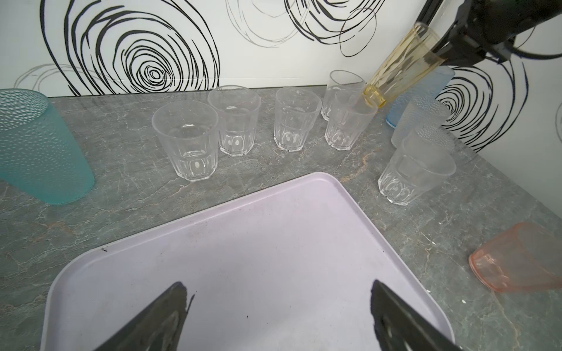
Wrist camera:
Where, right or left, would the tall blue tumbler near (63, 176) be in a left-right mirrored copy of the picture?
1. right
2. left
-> 1
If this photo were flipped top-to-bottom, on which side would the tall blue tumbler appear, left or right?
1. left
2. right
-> 1
